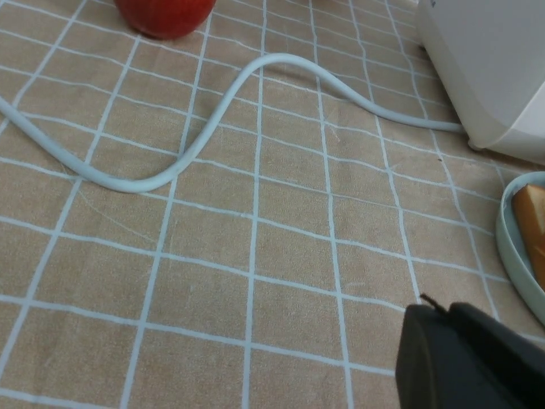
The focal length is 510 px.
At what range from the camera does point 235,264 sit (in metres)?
0.253

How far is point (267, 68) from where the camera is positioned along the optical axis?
411mm

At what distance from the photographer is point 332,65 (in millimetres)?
453

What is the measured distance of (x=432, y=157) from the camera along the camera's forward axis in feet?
1.324

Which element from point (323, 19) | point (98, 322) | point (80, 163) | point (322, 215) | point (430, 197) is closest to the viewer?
point (98, 322)

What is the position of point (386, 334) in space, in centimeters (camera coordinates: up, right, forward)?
(-6.6, 5.7, 26.2)

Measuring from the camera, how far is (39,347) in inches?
7.31

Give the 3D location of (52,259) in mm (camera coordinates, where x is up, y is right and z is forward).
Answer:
(-23, -94, 214)

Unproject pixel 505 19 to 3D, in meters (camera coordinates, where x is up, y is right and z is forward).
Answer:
(0.141, 0.177, 0.406)

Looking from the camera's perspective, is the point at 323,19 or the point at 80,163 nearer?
the point at 80,163

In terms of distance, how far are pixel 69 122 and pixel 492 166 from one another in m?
0.319

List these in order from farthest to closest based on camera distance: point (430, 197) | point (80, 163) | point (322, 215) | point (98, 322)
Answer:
point (430, 197) → point (322, 215) → point (80, 163) → point (98, 322)

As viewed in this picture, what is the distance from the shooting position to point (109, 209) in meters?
0.245

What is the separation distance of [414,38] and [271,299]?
1.395 ft

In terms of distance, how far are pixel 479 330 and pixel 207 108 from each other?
10.44 inches

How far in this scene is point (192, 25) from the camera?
36.8 cm

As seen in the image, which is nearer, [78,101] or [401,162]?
[78,101]

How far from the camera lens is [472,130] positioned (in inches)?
16.16

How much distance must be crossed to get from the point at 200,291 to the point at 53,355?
0.070 metres

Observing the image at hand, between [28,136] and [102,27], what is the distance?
0.439 feet

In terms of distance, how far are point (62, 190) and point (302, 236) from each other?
0.129m

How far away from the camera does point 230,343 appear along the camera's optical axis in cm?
22.0

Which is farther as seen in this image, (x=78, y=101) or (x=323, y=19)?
(x=323, y=19)
